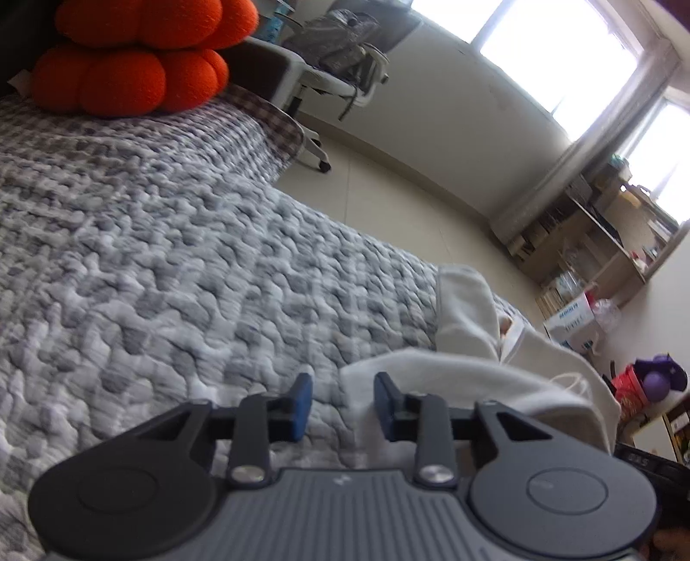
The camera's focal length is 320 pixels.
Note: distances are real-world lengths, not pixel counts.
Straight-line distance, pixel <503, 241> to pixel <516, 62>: 4.5 ft.
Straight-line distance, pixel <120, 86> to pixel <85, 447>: 1.4 ft.
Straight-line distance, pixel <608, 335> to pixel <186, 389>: 6.8 ft.
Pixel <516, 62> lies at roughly 4.9 ft from the camera.
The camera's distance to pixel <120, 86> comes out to 0.9 ft.
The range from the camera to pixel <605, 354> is 4.7 ft.
